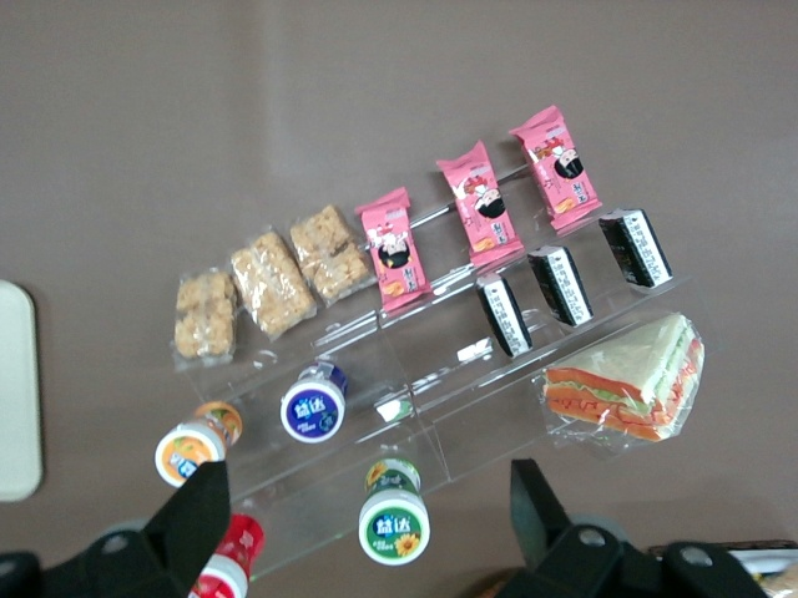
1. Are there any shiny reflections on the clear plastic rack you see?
Yes, several bright glints
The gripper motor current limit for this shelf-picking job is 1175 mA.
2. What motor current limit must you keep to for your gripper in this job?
1175 mA
3. how do i move the hand so it points straight at the green gum at (x=394, y=523), left/right and up/down
[centimetres] No need to be exact. Don't use digits.
right by zero centimetres, then down by fifteen centimetres
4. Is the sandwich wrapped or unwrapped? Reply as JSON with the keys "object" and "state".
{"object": "sandwich", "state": "wrapped"}
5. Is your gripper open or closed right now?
Open
6. I need the approach-axis distance from the fingertips to the green gum at (x=394, y=523). [centimetres] No need to be exact. Don't use digits.
twenty centimetres
